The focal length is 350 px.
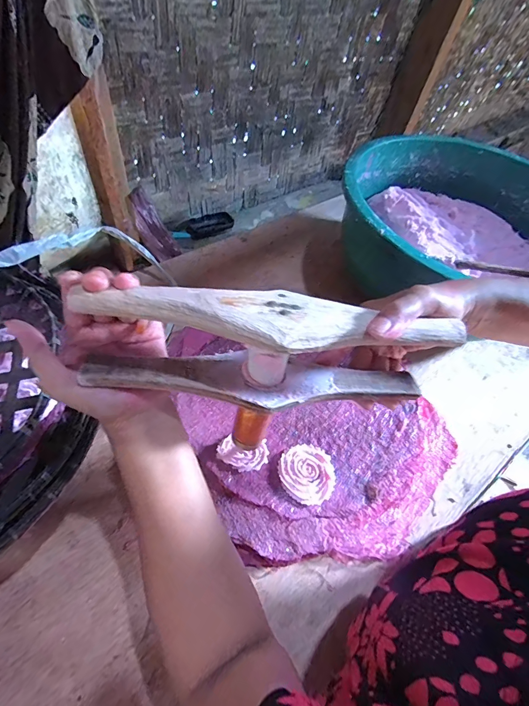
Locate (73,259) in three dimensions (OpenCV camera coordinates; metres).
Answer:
(-0.387, -0.189, 0.708)

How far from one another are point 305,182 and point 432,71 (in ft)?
1.517

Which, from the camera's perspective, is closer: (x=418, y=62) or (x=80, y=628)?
(x=80, y=628)

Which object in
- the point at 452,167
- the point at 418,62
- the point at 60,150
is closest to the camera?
the point at 60,150

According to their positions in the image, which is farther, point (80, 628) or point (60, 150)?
point (60, 150)

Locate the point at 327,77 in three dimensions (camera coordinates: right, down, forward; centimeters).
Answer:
(15.1, -66.1, 83.9)

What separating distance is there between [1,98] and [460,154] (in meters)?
0.784

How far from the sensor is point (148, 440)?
0.291m

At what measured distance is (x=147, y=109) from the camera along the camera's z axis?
64.6 centimetres

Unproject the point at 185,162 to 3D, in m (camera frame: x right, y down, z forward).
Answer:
(-0.174, -0.421, 0.769)

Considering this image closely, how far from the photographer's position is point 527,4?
1021 mm

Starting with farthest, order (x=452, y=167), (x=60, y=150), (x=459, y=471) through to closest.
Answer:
(x=452, y=167) → (x=60, y=150) → (x=459, y=471)

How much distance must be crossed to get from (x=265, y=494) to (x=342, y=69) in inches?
38.32

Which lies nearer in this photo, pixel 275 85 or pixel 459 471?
pixel 459 471

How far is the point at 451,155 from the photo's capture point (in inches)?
28.49

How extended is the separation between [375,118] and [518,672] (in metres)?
1.212

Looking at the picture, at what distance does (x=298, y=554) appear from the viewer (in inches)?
15.67

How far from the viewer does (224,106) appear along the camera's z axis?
731mm

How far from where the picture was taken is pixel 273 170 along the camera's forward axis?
937mm

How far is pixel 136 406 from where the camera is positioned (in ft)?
0.946

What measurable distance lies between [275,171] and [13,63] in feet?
2.137

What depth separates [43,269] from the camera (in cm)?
68.0

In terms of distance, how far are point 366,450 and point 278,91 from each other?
78.9 centimetres
